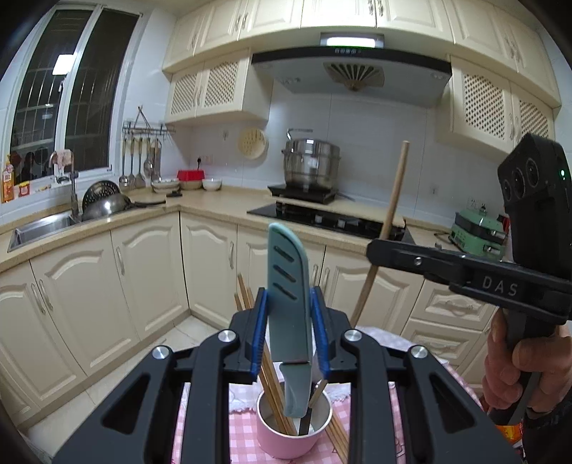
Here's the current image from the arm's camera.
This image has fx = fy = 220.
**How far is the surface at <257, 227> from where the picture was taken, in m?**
I'd say 0.926 m.

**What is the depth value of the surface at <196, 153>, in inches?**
Roughly 65.8 in.

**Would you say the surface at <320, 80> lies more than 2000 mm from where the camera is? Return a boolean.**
False

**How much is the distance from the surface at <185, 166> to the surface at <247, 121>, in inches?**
I get 27.9 in.

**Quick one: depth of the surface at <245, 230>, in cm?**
It's about 96.3 cm away.

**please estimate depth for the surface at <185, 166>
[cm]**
About 169.4 cm from the camera.

